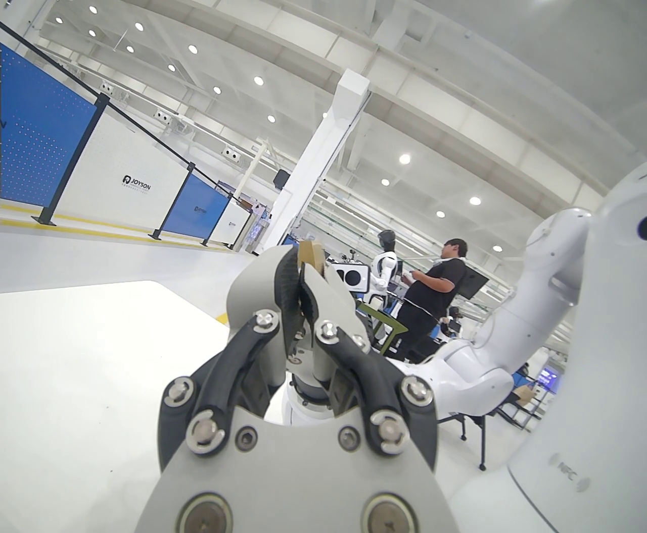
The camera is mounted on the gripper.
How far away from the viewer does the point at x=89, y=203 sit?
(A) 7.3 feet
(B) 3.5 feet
A
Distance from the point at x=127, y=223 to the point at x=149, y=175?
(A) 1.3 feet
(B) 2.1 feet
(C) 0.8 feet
B
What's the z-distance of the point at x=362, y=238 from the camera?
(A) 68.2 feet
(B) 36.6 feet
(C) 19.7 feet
C
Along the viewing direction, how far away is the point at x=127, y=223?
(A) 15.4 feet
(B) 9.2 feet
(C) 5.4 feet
B
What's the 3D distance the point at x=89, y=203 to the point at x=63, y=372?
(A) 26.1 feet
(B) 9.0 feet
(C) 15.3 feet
B
